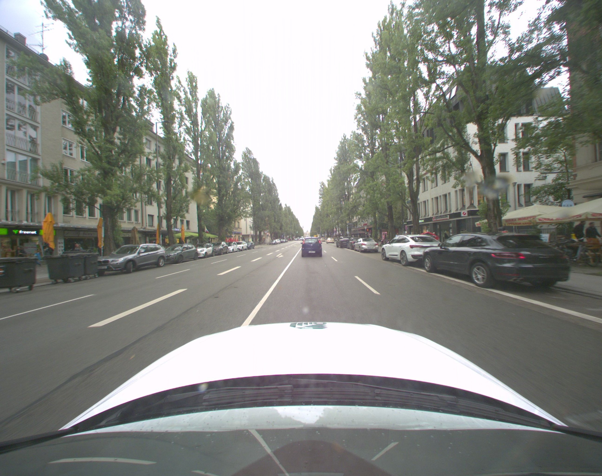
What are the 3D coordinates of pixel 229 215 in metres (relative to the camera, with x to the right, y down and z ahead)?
(-14.89, -4.05, 44.10)

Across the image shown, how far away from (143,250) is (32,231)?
13743 mm

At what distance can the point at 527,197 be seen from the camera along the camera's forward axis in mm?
24921

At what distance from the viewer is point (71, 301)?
645 cm

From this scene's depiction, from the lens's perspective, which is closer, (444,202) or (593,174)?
(593,174)

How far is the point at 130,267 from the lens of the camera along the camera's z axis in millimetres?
13117

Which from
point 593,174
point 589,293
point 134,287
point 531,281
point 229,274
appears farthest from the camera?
point 593,174

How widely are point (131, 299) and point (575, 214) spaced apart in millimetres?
16742

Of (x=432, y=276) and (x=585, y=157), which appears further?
(x=585, y=157)

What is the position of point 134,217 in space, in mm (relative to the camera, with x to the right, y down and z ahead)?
(-23103, -2528, 30408)

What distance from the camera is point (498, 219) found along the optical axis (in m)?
12.3

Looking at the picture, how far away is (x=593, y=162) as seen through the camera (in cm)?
1275

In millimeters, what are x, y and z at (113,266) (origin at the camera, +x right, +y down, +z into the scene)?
(-10525, 1633, 12352)

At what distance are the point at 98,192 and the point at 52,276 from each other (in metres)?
8.62

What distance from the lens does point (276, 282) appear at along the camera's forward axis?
7782mm

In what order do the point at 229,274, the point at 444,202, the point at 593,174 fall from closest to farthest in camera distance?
the point at 229,274 → the point at 593,174 → the point at 444,202

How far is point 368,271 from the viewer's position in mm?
10008

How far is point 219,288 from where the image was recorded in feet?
23.2

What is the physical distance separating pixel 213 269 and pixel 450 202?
93.5ft

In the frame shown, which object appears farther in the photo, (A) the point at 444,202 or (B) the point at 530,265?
(A) the point at 444,202

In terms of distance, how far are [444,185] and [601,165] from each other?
55.2 ft

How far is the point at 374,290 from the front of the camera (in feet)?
20.7

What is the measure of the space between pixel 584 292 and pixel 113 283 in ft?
50.6
